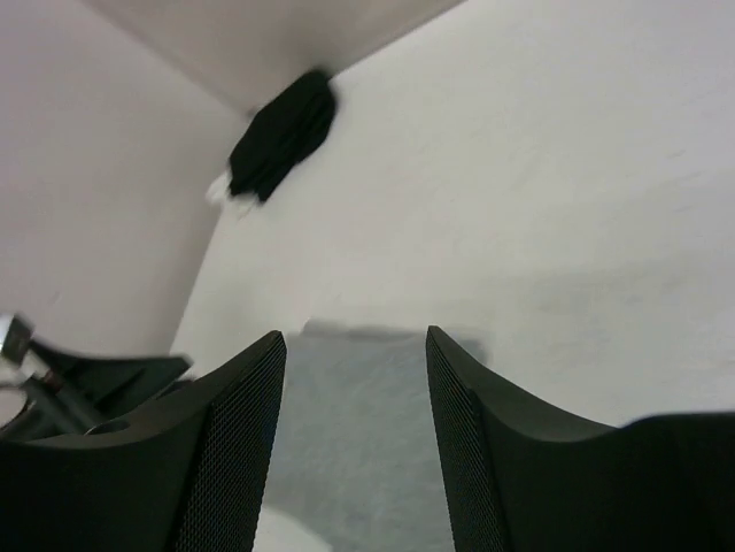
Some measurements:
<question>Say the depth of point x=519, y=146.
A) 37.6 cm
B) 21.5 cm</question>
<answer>A</answer>
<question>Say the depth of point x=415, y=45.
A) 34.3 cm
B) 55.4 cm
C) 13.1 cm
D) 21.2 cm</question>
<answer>B</answer>
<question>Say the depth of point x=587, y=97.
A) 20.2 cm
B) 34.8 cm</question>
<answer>B</answer>
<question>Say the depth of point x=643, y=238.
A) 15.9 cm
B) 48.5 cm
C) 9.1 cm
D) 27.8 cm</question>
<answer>D</answer>
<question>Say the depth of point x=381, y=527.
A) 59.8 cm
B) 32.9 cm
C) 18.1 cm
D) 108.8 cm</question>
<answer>B</answer>
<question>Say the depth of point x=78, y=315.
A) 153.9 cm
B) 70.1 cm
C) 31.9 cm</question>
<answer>B</answer>
